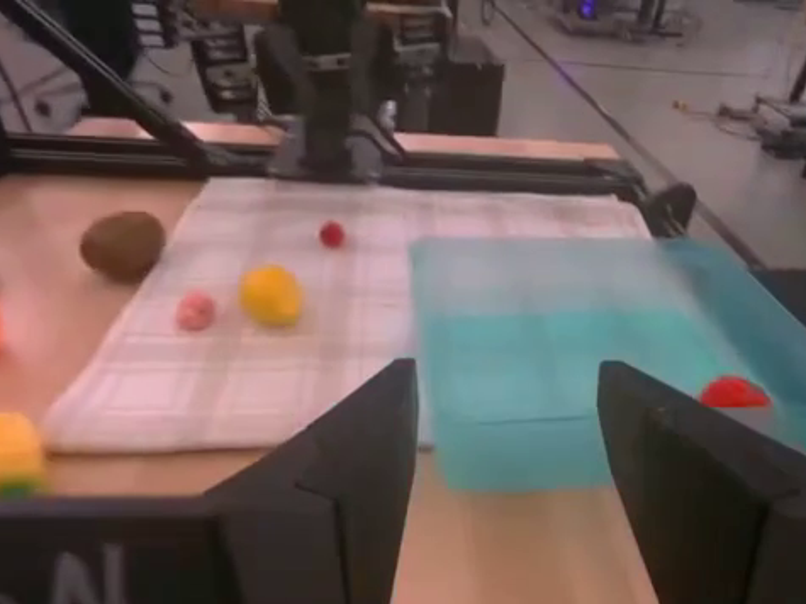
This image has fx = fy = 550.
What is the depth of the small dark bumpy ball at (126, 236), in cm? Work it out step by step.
Real size: about 6.0 cm
Opposite edges: (106, 277), (138, 212)
Size in the image = sqrt((138 - 106)^2 + (277 - 212)^2) = 72 px
Depth = focal length * real size / size in the image = 550 * 6.0 / 72 = 45.8 cm
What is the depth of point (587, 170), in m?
0.694
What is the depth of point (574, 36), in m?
5.028
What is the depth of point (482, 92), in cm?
240.4
